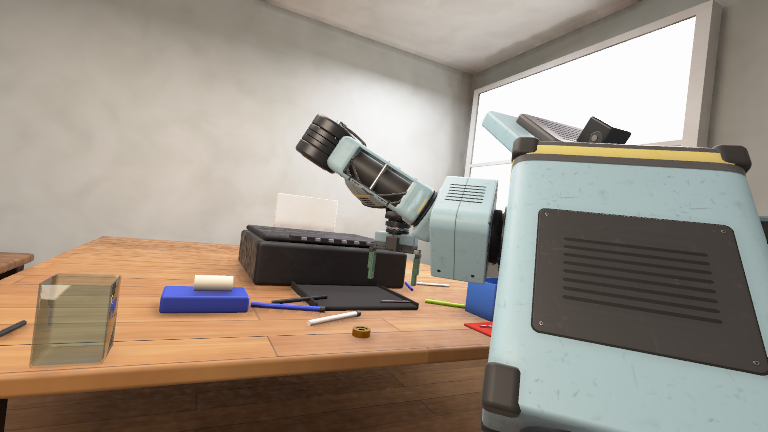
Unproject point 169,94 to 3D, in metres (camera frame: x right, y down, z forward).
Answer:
(-1.538, -0.871, 2.708)

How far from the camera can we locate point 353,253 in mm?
1595

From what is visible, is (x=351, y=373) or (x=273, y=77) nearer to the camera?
(x=351, y=373)

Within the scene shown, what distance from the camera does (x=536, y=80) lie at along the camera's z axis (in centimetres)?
301.7

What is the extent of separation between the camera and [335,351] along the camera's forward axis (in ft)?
2.800

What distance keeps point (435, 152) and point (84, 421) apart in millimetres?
3163

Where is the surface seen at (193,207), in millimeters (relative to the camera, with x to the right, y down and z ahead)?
(-1417, -63, 2811)

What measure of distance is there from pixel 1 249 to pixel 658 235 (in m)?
3.311

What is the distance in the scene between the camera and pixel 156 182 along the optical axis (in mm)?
2698

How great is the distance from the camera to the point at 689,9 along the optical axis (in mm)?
2073

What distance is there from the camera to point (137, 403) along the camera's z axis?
6.133ft

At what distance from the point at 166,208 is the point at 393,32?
2.289 metres

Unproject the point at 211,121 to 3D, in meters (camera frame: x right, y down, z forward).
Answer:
(-1.295, -0.710, 2.837)

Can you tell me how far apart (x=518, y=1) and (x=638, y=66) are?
34.90 inches

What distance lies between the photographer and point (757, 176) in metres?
1.831

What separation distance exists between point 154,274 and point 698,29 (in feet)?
9.487

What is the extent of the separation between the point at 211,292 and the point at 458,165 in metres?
3.159

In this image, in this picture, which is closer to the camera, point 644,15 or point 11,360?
point 11,360

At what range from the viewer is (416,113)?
362.2 cm

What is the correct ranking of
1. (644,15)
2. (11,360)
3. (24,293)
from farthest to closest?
(644,15) → (24,293) → (11,360)

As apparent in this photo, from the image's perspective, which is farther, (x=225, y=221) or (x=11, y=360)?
(x=225, y=221)

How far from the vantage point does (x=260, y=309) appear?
1.122 metres

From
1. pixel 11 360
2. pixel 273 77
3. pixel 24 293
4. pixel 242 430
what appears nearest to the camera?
pixel 11 360
